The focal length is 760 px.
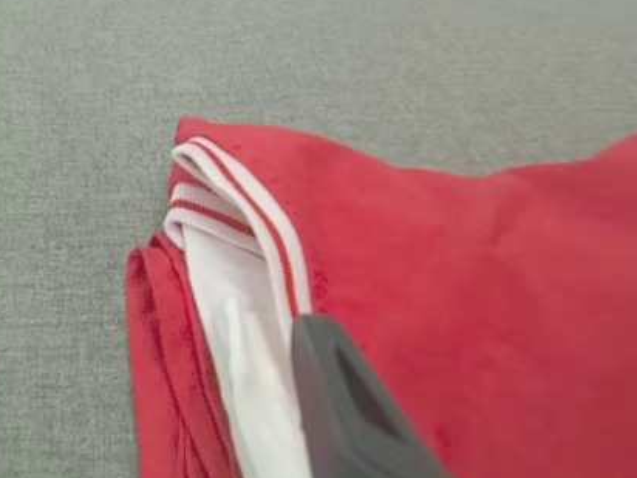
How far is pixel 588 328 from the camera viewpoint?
8.21 inches

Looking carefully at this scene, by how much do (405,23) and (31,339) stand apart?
0.247 m

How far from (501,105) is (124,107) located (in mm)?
139

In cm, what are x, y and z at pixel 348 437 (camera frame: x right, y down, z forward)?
(0.4, 2.3, 8.9)

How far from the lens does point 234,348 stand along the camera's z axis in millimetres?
168

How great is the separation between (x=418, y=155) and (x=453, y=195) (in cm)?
3.2

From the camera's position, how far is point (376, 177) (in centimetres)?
23.3

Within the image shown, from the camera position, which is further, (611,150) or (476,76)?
(476,76)

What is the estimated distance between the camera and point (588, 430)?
0.185m

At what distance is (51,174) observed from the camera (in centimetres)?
22.6

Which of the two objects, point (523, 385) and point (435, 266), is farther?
point (435, 266)

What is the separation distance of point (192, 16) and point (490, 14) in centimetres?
14.1

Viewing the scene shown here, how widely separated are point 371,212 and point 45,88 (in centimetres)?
12.9

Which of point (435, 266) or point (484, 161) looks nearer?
point (435, 266)

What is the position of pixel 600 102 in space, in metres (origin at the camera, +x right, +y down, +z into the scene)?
(0.104, -0.050, 0.323)

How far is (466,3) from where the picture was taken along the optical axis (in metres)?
0.398

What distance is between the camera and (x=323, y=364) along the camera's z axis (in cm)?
10.0

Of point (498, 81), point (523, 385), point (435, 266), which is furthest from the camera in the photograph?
point (498, 81)

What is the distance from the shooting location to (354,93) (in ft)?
0.977

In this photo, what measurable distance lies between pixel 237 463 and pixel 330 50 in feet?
0.712

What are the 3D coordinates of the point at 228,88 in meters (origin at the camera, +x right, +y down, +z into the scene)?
(-0.033, -0.055, 0.285)

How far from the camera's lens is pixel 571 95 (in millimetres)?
324

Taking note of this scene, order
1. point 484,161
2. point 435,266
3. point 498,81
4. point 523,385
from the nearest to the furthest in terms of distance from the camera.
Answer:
point 523,385, point 435,266, point 484,161, point 498,81
